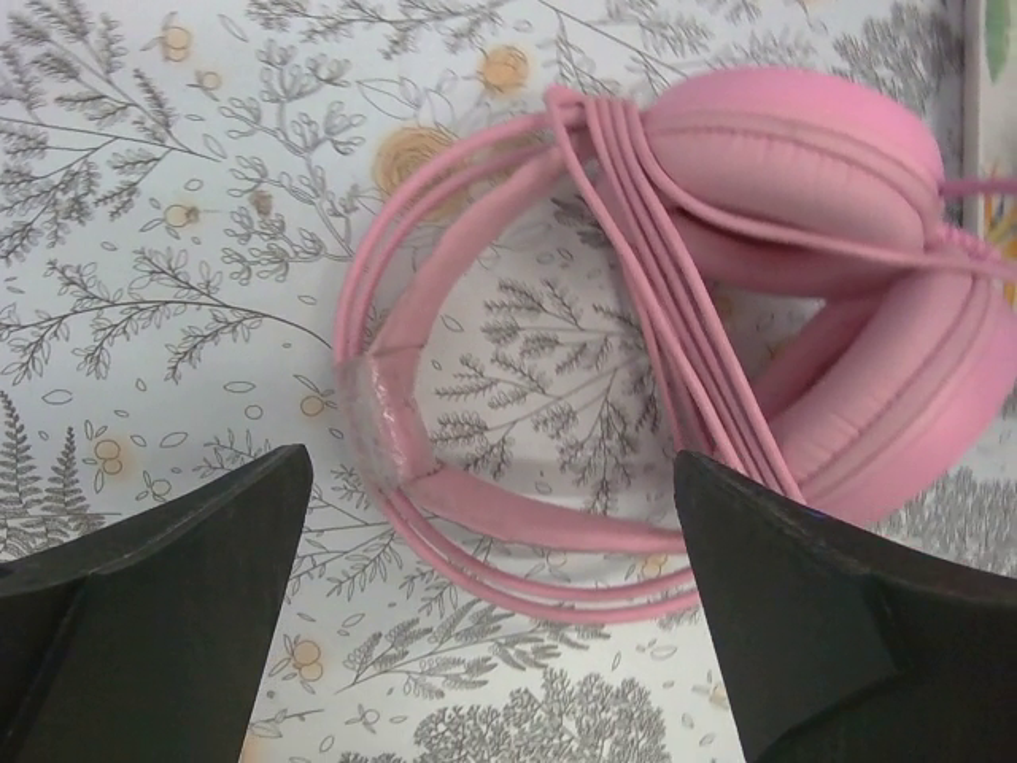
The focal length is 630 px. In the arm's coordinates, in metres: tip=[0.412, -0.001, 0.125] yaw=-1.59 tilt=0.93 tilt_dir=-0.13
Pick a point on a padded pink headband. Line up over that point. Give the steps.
Padded pink headband: pixel (817, 210)
Spot straight below the gripper: (458, 443)
Error right in the picture ≈ 0.091 m
Error up in the picture ≈ 0.068 m
Picture right, in the arm's axes = (cos(yaw), sin(yaw)) = (cos(-1.59), sin(-1.59)) = (-0.019, -1.000)
Picture up, in the arm's axes = (-sin(yaw), cos(yaw)) = (1.000, -0.019)
Move = error right × picture right + error up × picture up = 0.091 × (-0.019, -1.000) + 0.068 × (1.000, -0.019) = (0.066, -0.092) m
Goal = tip + move = (0.412, -0.001) + (0.066, -0.092) = (0.478, -0.093) m
Distance to move = √(0.066² + (-0.092)²) = 0.113 m
Already lined up (within 0.02 m)? 0.113 ≥ 0.02, so no
